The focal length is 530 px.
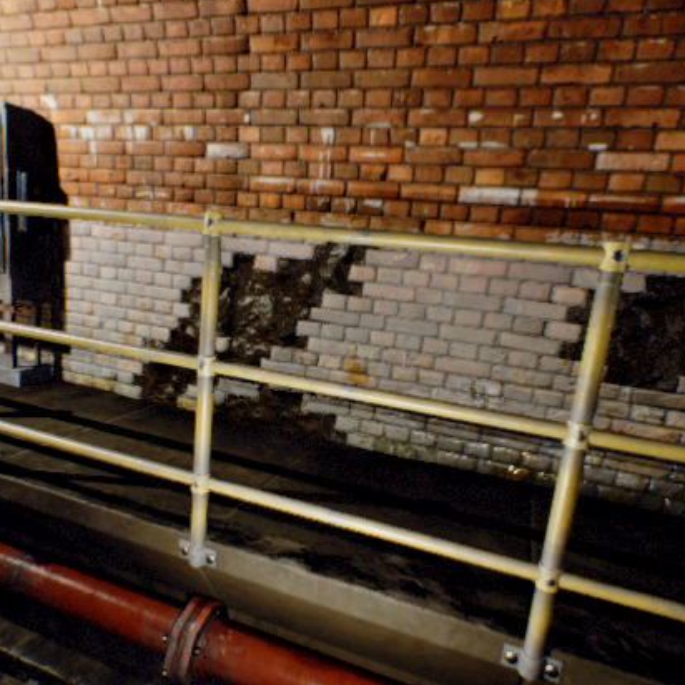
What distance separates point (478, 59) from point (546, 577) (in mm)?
2387

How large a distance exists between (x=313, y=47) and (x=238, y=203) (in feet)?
3.14

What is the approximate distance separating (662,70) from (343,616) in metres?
2.70

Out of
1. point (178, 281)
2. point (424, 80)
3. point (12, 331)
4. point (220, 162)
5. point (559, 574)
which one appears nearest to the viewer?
point (559, 574)

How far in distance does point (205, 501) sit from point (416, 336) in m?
1.58

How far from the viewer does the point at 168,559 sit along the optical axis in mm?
2170

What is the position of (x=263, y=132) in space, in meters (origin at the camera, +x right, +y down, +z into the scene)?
(-0.47, -1.23, 3.19)

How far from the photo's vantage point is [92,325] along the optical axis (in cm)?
385

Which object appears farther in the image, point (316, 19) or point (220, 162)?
point (220, 162)

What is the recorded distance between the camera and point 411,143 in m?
2.93

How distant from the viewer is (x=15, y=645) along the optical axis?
247cm

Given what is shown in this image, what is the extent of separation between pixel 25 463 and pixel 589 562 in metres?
2.64

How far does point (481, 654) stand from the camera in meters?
1.75

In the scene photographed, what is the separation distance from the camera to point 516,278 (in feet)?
9.45

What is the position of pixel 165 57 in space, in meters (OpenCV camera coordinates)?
(-1.08, -1.72, 3.26)

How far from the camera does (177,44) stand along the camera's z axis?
3.21 m

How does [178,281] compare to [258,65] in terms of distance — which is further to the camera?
[178,281]

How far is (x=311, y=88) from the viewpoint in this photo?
3038 mm

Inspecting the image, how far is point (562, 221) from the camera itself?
2.77 m

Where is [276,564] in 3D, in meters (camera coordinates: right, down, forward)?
(-0.25, 0.84, 1.96)

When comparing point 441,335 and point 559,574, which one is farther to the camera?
point 441,335

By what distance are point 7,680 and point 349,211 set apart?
2977 millimetres

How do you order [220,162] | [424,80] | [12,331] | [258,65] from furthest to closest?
[220,162] → [258,65] → [424,80] → [12,331]
